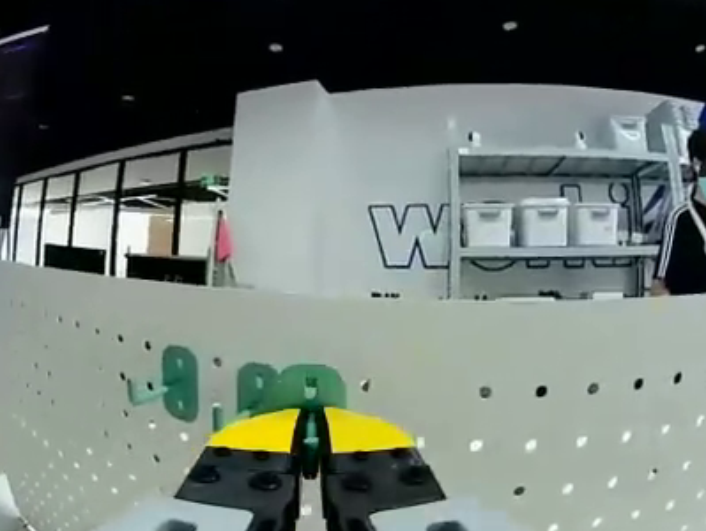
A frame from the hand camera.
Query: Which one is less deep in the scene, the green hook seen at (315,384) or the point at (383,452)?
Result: The point at (383,452)
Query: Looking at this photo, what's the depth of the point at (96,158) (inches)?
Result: 148.5 in
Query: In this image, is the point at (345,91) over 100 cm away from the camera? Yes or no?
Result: Yes
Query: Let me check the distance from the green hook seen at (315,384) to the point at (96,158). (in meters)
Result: 5.037 m
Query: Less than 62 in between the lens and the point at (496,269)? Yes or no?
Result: No
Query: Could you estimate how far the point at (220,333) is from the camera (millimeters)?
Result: 180 mm
